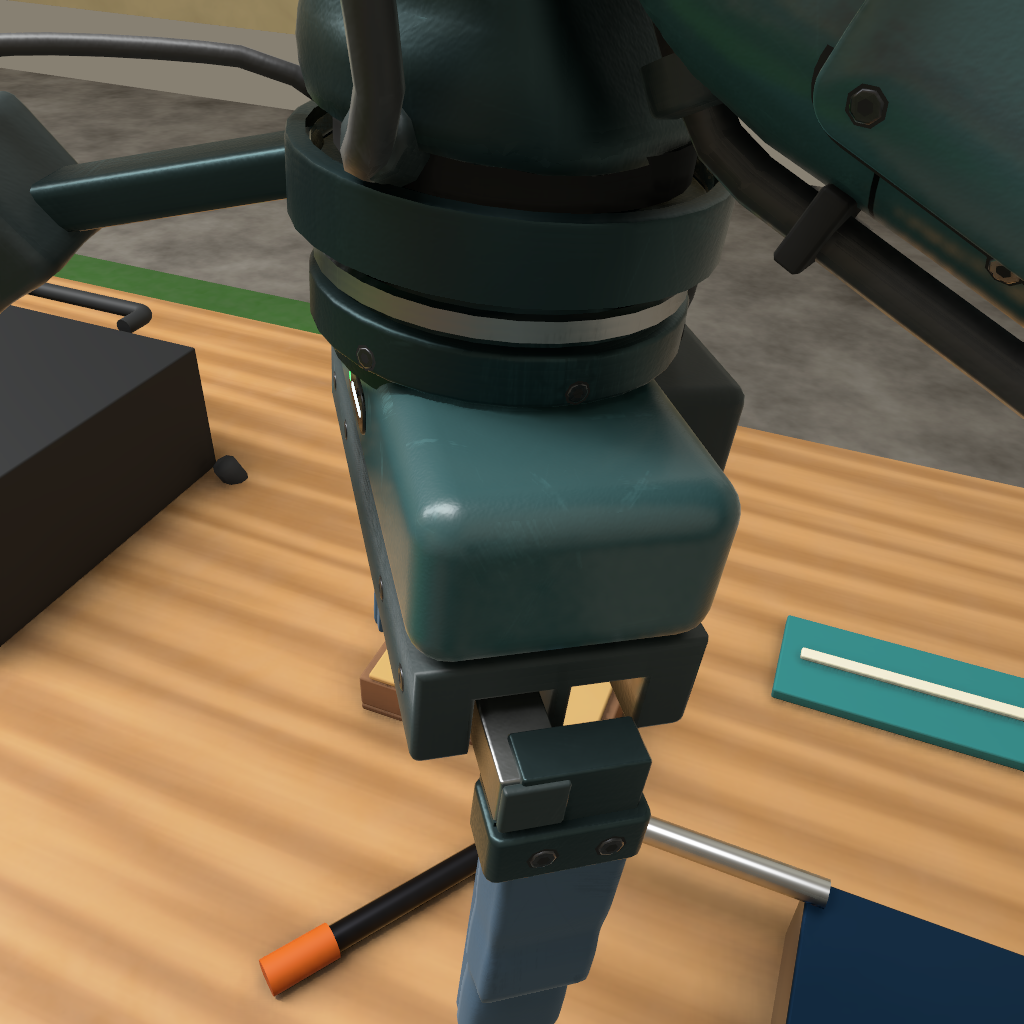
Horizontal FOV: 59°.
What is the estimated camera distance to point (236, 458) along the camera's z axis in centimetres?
92.6

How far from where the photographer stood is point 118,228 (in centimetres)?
344.5

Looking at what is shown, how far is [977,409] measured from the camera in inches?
101.47

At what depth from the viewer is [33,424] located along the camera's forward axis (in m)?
0.72

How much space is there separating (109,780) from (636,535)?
1.953 ft

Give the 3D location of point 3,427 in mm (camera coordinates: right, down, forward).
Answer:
(-401, -67, 717)

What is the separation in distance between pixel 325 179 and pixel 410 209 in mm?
15

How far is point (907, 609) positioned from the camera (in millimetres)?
780

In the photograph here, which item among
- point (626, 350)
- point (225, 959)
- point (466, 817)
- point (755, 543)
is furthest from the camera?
point (755, 543)

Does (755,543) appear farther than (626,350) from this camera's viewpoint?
Yes

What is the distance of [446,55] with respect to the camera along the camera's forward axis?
107 mm

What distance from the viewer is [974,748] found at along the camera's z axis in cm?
65.1

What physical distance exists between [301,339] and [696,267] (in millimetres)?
1069

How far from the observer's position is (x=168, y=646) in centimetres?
71.3

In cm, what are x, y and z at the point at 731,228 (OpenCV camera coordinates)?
(89.3, -115.4, 370.4)

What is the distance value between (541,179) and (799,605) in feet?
2.35

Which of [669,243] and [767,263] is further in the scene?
[767,263]

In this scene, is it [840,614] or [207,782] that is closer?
[207,782]

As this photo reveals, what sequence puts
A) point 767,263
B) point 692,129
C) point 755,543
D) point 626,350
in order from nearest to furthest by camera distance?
1. point 692,129
2. point 626,350
3. point 755,543
4. point 767,263

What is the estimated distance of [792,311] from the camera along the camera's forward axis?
306.9 centimetres

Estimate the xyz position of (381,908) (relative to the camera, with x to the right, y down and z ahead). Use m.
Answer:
(-0.076, 0.231, 0.531)

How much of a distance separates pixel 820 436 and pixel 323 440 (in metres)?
1.79

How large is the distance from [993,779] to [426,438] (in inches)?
25.71
